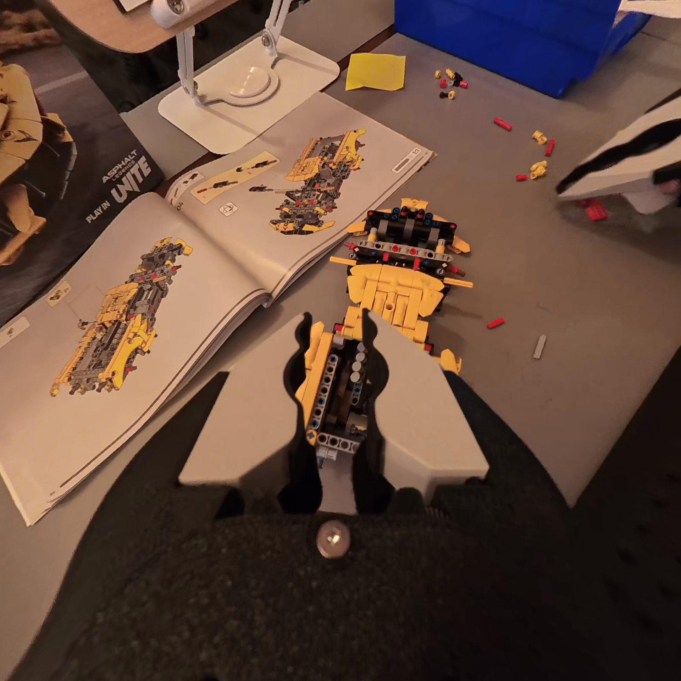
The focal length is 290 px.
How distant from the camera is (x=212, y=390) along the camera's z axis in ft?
0.28

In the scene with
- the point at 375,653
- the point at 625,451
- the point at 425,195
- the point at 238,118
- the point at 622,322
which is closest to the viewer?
the point at 375,653

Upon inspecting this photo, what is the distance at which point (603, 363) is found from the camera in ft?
0.79

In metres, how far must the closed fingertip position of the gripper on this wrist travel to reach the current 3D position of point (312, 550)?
0.12

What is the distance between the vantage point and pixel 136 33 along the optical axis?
23.6 cm

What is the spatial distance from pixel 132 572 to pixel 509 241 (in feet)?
1.14

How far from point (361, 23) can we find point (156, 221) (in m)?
0.45

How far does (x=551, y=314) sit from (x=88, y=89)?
46.7 centimetres

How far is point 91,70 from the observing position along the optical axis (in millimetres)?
1602

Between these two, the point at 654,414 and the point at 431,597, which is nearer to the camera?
the point at 431,597

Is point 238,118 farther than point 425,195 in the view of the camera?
Yes

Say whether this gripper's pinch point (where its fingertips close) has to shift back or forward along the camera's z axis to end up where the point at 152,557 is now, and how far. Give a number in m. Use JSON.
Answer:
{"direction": "back", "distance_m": 0.102}

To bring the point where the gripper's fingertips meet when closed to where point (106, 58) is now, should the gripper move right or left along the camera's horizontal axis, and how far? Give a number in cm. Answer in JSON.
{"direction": "left", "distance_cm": 135.0}

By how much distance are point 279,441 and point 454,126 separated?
0.43 meters

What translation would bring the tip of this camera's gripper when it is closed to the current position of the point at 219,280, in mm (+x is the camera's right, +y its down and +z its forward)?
(-111, -41, 110)

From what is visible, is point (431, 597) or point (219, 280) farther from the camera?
point (219, 280)

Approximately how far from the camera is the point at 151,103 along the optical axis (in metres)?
0.41

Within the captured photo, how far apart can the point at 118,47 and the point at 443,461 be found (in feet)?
1.24

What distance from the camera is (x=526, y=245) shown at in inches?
11.26

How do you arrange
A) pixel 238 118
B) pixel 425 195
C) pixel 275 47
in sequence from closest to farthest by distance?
1. pixel 425 195
2. pixel 238 118
3. pixel 275 47

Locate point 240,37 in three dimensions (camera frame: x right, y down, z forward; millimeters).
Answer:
(-573, -1738, 1641)

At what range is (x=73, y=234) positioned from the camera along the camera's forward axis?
0.30 meters

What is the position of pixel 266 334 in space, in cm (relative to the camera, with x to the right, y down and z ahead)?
(-7.1, -0.6, 27.3)

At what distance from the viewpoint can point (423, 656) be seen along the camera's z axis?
38 mm

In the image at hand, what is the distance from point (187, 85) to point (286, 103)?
0.12 meters

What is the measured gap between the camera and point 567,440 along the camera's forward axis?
0.22m

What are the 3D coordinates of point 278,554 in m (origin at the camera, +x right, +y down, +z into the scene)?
(-0.010, 0.036, 0.048)
